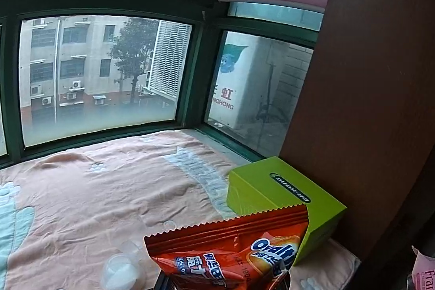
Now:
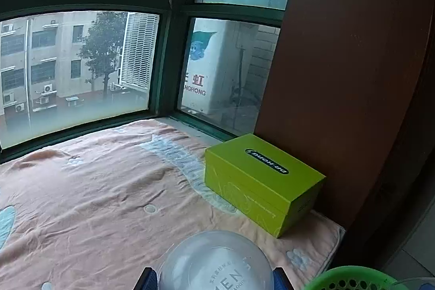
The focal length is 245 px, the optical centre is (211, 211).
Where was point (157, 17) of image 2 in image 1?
[189, 27]
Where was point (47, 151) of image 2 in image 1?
[70, 154]
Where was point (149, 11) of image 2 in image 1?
[181, 21]
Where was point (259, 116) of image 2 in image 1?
[286, 139]
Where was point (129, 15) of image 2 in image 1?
[161, 22]
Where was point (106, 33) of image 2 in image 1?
[137, 35]
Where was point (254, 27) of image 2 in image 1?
[285, 44]
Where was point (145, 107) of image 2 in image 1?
[172, 117]
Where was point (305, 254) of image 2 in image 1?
[318, 284]
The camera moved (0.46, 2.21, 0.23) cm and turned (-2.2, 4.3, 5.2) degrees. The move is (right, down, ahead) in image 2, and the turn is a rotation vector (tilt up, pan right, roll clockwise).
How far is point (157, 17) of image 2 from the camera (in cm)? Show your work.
Match in image 1: (189, 27)
Lens distortion: too large to triangulate
Depth by eye ~ 62.7 cm
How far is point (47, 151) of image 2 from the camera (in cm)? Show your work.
Match in image 1: (70, 154)
Lens distortion: too large to triangulate
Depth by eye ~ 52.9 cm
